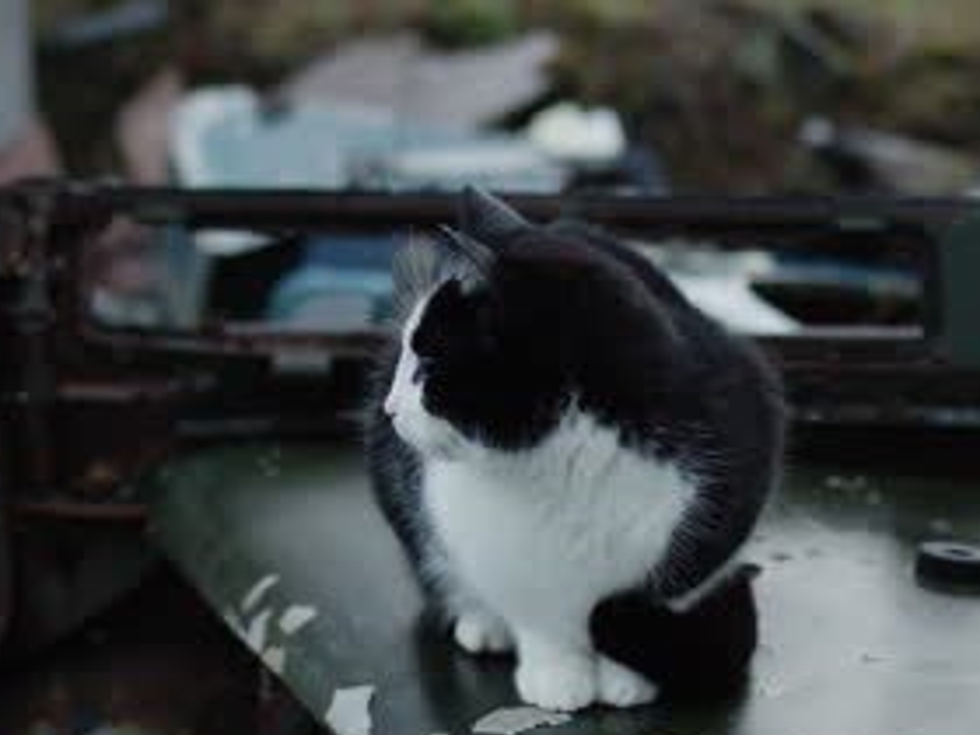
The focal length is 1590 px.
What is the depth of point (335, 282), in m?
4.266
